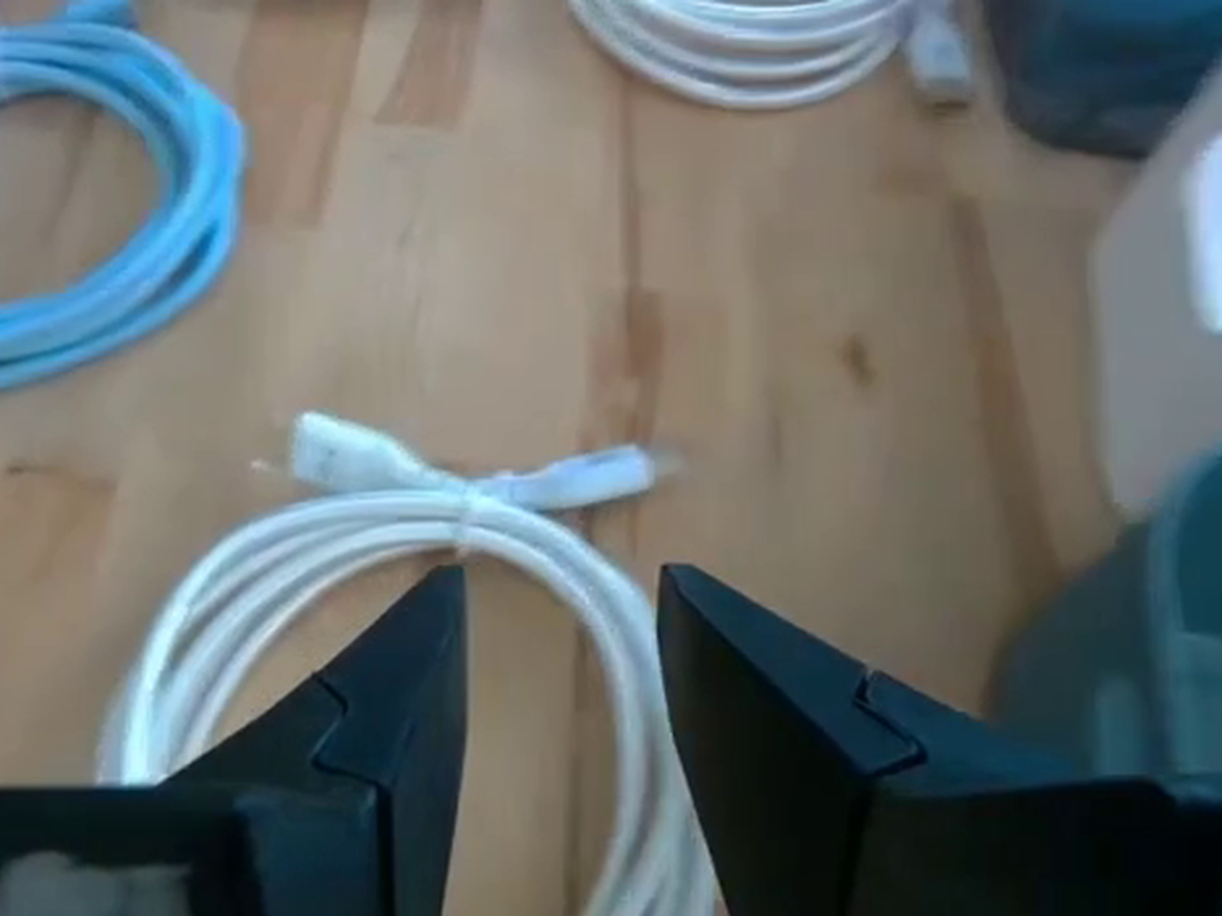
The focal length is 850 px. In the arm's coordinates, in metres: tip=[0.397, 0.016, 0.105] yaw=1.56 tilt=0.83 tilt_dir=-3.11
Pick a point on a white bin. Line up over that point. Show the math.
White bin: pixel (1218, 252)
Going straight down, the gripper lands at: (564, 747)
Gap right in the image ~ 0.161 m
Gap up in the image ~ 0.107 m
Image right, in the arm's axes = (cos(yaw), sin(yaw)) = (cos(1.56), sin(1.56)) = (0.011, 1.000)
Image up, in the arm's axes = (-sin(yaw), cos(yaw)) = (-1.000, 0.011)
Move = gap right * image right + gap up * image up = 0.161 * (0.011, 1.000) + 0.107 * (-1.000, 0.011) = (-0.105, 0.162) m
Goal = tip + move = (0.397, 0.016) + (-0.105, 0.162) = (0.292, 0.178) m
Length of the move = sqrt((-0.105)**2 + 0.162**2) = 0.193 m
Lined up already (within 0.02 m)? 0.193 >= 0.02, so no
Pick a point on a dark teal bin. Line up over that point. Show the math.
Dark teal bin: pixel (1170, 676)
Going straight down, the gripper lands at: (564, 747)
Gap right in the image ~ 0.100 m
Gap up in the image ~ 0.000 m
Image right, in the arm's axes = (cos(yaw), sin(yaw)) = (cos(1.56), sin(1.56)) = (0.011, 1.000)
Image up, in the arm's axes = (-sin(yaw), cos(yaw)) = (-1.000, 0.011)
Move = gap right * image right + gap up * image up = 0.100 * (0.011, 1.000) + 0.000 * (-1.000, 0.011) = (0.001, 0.100) m
Goal = tip + move = (0.397, 0.016) + (0.001, 0.100) = (0.398, 0.116) m
Length of the move = sqrt(0.001**2 + 0.100**2) = 0.100 m
Lined up already (within 0.02 m)? 0.100 >= 0.02, so no
